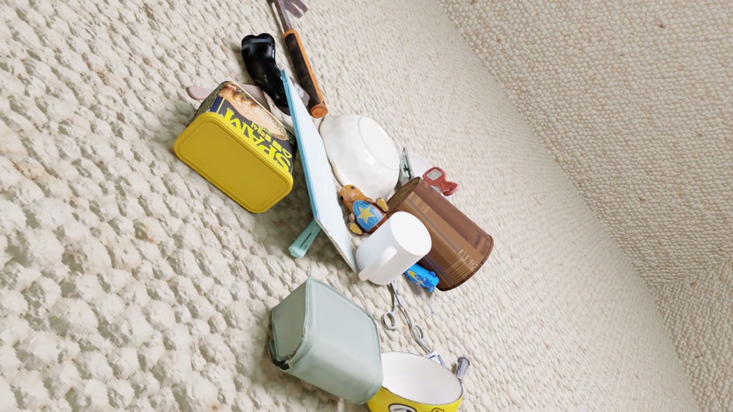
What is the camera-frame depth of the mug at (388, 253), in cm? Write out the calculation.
Opposite edges: (358, 276), (422, 223)
Physical size parallel to the image plane: about 12.1 cm
Apparent size = sqrt((422 - 358)^2 + (276 - 223)^2) = 83 px
Focal length: about 530 px
Distance from the camera = focal length * physical size / apparent size = 530 * 12.1 / 83 = 77.3 cm
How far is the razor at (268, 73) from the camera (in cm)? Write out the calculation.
Opposite edges: (263, 33), (279, 108)
Physical size parallel to the image plane: about 11.9 cm
Apparent size = sqrt((279 - 263)^2 + (108 - 33)^2) = 77 px
Distance from the camera = focal length * physical size / apparent size = 530 * 11.9 / 77 = 81.9 cm
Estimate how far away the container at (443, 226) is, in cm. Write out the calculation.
Opposite edges: (395, 192), (475, 273)
Physical size parallel to the image plane: about 19.7 cm
Apparent size = sqrt((475 - 395)^2 + (273 - 192)^2) = 114 px
Distance from the camera = focal length * physical size / apparent size = 530 * 19.7 / 114 = 91.6 cm
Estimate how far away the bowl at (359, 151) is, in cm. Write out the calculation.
Opposite edges: (364, 116), (365, 195)
Physical size parallel to the image plane: about 14.3 cm
Apparent size = sqrt((365 - 364)^2 + (195 - 116)^2) = 79 px
Distance from the camera = focal length * physical size / apparent size = 530 * 14.3 / 79 = 95.9 cm
